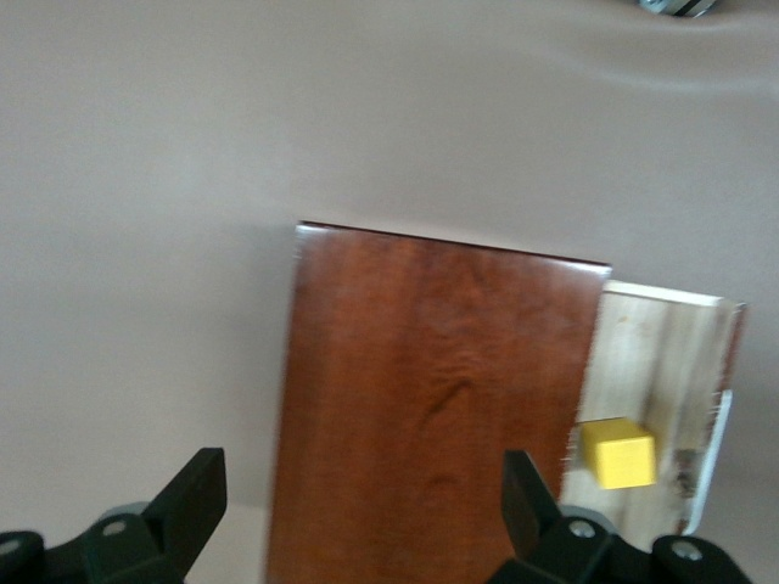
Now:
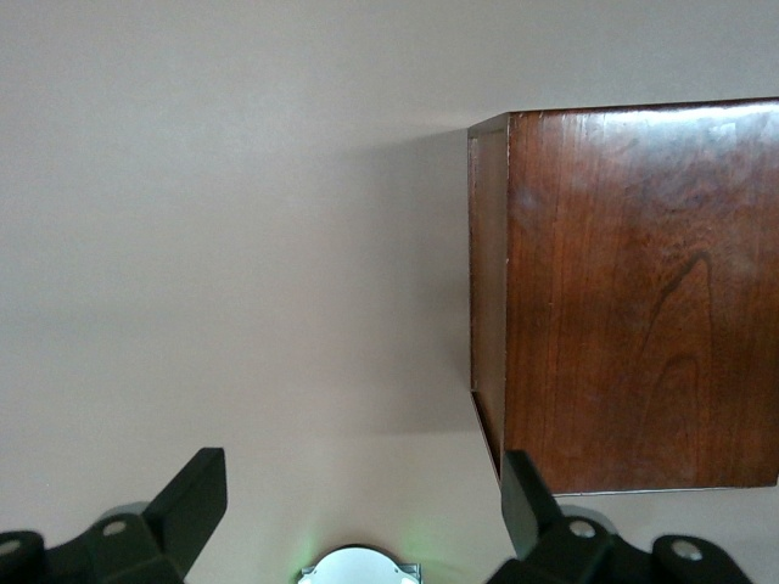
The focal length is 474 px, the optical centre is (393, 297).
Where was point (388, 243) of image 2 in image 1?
[256, 314]
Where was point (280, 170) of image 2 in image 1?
[170, 229]
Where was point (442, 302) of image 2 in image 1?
hidden
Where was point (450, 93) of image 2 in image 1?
[331, 190]
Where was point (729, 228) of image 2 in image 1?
[493, 362]
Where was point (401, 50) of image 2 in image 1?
[293, 146]
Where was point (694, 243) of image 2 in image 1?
[459, 371]
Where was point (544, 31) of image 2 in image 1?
[422, 153]
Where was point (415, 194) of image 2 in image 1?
[287, 273]
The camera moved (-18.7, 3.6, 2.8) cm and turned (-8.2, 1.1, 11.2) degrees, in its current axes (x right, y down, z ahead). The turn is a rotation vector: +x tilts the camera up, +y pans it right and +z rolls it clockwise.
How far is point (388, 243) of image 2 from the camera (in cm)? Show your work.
Same point in image 1: (256, 314)
Lens distortion: small
With the camera's turn undone = (256, 314) rotated by (8.2, -1.1, -11.2) degrees = (245, 274)
Parallax in x = 245 - 388 = -143 px
Pixels from centre = 245 - 393 = -148 px
Depth = (focal length · move right - pixels from centre · move ahead) / parallax = (474 · (-18.7) - (-148) · 2.8) / (-143) = (-8863.8 - (-414.4)) / (-143) = -8449.4 / (-143) = 59.1 cm
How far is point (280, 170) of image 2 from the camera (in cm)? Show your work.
Same point in image 1: (170, 229)
Lens distortion: small
With the camera's turn undone = (170, 229) rotated by (8.2, -1.1, -11.2) degrees = (137, 205)
Parallax in x = 137 - 280 = -143 px
Pixels from centre = 137 - 393 = -256 px
Depth = (focal length · move right - pixels from centre · move ahead) / parallax = (474 · (-18.7) - (-256) · 2.8) / (-143) = (-8863.8 - (-716.8)) / (-143) = -8147 / (-143) = 57.0 cm
